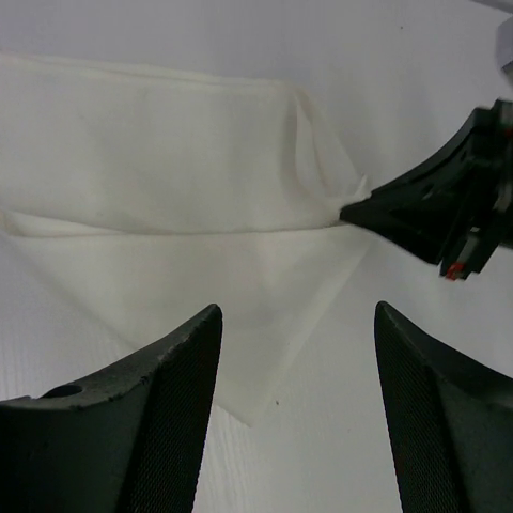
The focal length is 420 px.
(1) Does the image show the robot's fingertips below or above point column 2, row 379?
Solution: above
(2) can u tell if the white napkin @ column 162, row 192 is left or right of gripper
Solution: left
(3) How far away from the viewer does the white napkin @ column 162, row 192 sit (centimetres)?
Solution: 35.6
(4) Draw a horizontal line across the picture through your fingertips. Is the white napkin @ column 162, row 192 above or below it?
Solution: above
